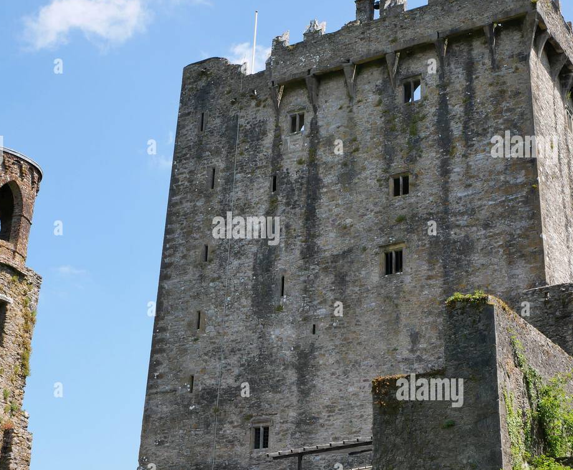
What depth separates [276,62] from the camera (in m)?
42.5

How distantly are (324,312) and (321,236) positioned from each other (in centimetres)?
290

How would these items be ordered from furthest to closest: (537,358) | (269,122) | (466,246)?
(269,122)
(466,246)
(537,358)

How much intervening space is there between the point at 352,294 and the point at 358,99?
775 centimetres

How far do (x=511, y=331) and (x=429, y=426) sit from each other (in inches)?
129

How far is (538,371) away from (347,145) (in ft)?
45.1

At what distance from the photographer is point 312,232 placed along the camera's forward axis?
3851 centimetres

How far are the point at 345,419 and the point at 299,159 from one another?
1042 cm

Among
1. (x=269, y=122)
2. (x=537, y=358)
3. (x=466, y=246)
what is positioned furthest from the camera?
(x=269, y=122)

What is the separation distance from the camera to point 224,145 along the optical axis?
1668 inches

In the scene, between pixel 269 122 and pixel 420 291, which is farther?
pixel 269 122

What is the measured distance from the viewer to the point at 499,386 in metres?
25.2

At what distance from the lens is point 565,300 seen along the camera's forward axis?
106ft

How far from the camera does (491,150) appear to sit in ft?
119

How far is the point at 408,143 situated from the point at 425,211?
2804 mm

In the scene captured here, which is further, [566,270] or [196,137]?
[196,137]

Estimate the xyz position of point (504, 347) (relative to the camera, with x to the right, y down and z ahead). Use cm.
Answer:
(516, 268, 2619)

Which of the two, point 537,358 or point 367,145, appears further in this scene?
point 367,145

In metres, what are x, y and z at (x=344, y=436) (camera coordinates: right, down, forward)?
(1.80, 6.31, 34.31)

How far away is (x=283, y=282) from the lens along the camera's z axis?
38278 millimetres

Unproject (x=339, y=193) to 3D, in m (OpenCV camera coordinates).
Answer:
(1.85, -1.47, 38.73)

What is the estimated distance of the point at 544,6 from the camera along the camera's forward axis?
38273 mm

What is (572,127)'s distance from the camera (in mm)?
40628
